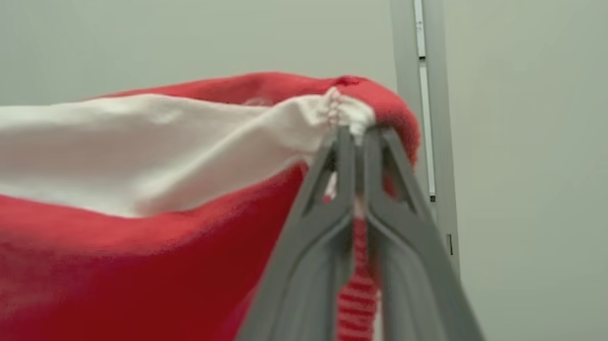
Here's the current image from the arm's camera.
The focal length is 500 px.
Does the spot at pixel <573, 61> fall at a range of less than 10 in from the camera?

No.

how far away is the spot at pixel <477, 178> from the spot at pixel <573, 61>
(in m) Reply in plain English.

The real-world distance between the spot at pixel <573, 61> and the spot at pixel <477, 178> is approximately 0.209 m.

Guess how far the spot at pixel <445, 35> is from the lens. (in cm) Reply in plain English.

In this image, the depth of the spot at pixel <445, 35> is roughly 69.4 cm.

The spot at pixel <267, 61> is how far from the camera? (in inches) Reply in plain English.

In this image, the depth of the spot at pixel <267, 61> is roughly 31.0 in.

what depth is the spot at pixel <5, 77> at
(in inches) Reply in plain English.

The estimated depth of the spot at pixel <5, 77> from the camera is 38.2 in.

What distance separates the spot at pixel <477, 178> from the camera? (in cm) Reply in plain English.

In camera coordinates, the spot at pixel <477, 178> has a depth of 71.2 cm.

